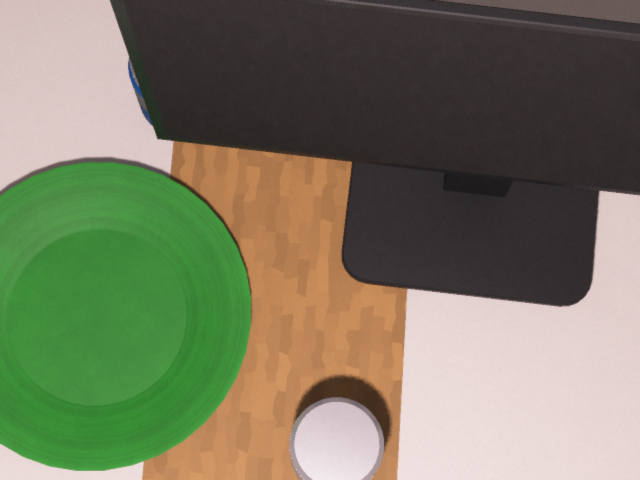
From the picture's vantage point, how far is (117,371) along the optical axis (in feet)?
4.05

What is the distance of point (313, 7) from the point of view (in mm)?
868

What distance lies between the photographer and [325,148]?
1152 millimetres

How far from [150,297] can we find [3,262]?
132 mm

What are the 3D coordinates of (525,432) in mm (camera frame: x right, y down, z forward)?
(176, 165, 1232)

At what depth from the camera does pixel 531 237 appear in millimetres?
1259

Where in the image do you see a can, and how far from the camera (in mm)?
(336, 441), 1117 mm

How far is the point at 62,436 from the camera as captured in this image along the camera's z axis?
1.21 m

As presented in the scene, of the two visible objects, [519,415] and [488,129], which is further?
[519,415]

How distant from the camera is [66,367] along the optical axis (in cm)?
123.5

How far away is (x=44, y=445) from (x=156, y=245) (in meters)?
0.20

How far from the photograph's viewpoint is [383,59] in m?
0.94

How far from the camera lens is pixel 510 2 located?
1321 mm

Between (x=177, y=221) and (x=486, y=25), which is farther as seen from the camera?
(x=177, y=221)

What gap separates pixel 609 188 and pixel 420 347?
21.6 cm

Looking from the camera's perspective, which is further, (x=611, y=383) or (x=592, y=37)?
(x=611, y=383)

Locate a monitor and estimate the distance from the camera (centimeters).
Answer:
(419, 114), 104.1 centimeters

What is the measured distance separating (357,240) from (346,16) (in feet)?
1.33

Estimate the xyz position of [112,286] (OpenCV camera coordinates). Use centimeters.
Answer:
(-18.1, 4.1, 125.1)
